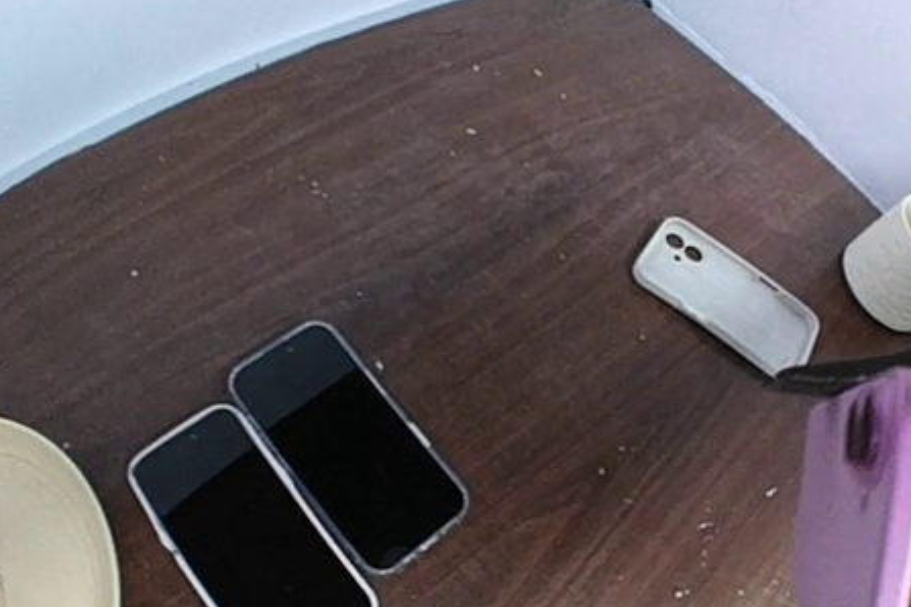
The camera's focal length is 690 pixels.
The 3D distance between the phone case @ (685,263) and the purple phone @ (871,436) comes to 39.5 cm.
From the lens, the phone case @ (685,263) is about 51.9 cm away.
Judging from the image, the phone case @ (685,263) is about 15.3 cm long.
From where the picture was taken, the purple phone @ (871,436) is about 13.8 cm away.
